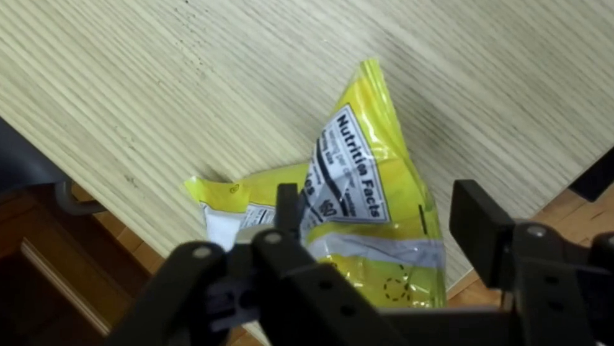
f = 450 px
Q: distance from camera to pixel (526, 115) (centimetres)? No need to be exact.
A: 21 centimetres.
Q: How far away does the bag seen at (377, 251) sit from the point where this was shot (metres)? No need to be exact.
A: 0.16 metres.
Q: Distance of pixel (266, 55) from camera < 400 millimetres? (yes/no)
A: Yes.
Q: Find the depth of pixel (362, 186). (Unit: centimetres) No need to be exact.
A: 16 centimetres.
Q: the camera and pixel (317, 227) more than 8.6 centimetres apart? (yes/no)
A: Yes.
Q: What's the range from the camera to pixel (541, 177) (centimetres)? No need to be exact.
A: 22 centimetres.
